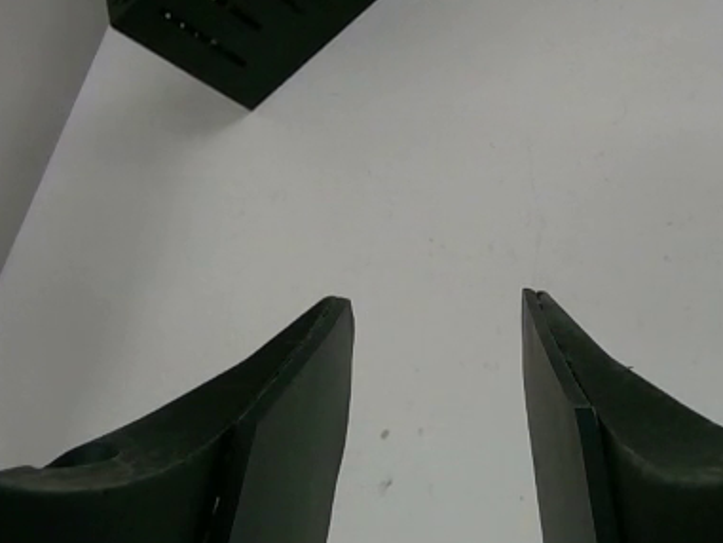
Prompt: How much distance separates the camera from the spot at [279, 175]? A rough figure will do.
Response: 0.56 meters.

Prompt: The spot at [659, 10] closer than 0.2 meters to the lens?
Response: No.

